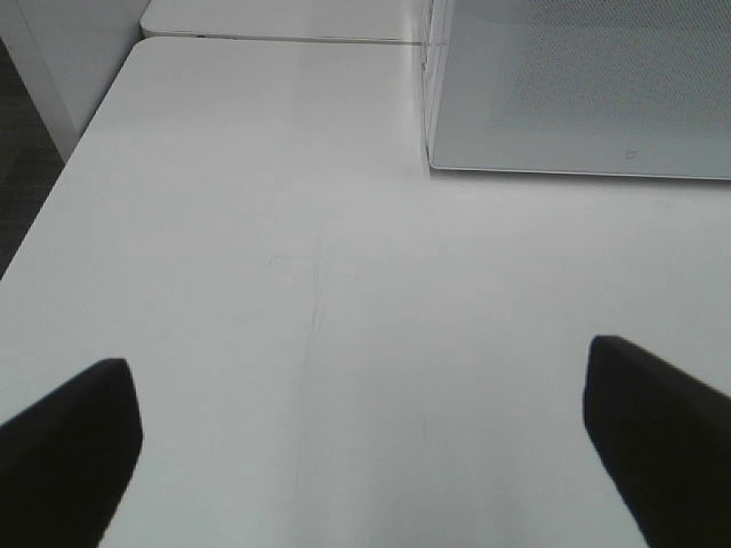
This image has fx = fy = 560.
- what depth is the spot at column 347, row 228 at
A) 18.1cm
B) 49.8cm
C) 30.0cm
- B
- When you look at this picture and think about how far things are from the camera, which would you say is nearer, the spot at column 360, row 430 or the spot at column 226, row 89?
A) the spot at column 360, row 430
B) the spot at column 226, row 89
- A
- What's the z-distance of the spot at column 464, row 195 from the camera?
A) 30.8cm
B) 52.7cm
- B
- Which one is more in the foreground, the spot at column 657, row 37 or the spot at column 674, row 394?
A) the spot at column 657, row 37
B) the spot at column 674, row 394
- B
- What is the depth value of the spot at column 481, row 386?
A) 40.2cm
B) 86.4cm
- A
